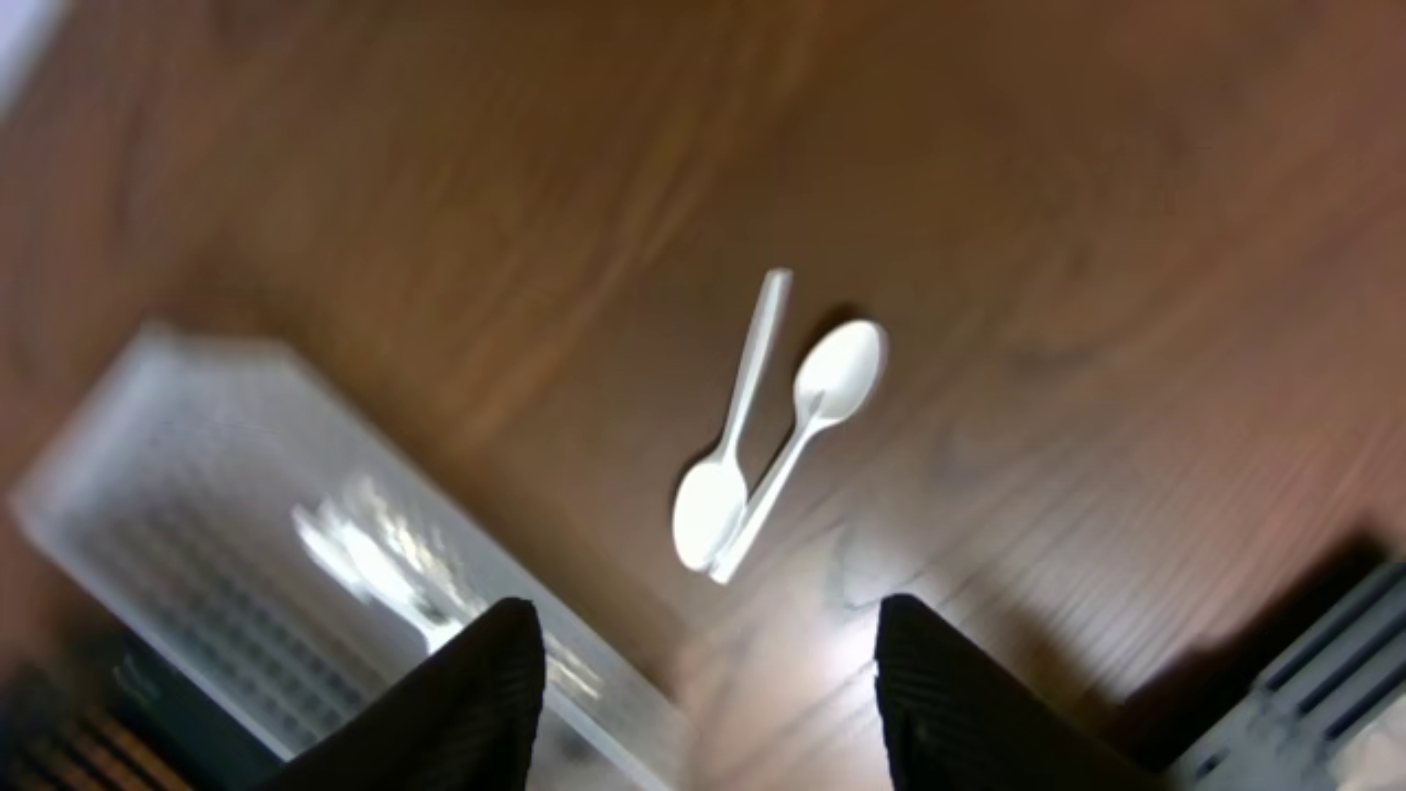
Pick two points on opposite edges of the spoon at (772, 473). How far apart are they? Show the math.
Physical size ≈ 16.5 cm
Edges: (710, 567), (872, 324)
Size in the image = √((872 − 710)² + (567 − 324)²) = 292 px
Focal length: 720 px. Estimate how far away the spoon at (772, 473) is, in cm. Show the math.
Distance = focal length × physical size / size in the image = 720 × 16.5 / 292 = 40.7 cm
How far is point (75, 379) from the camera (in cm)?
43.5
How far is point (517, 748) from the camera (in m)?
0.09
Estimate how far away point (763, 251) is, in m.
0.39
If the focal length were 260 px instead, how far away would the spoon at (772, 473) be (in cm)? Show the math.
Distance = focal length × physical size / size in the image = 260 × 16.5 / 292 = 14.7 cm
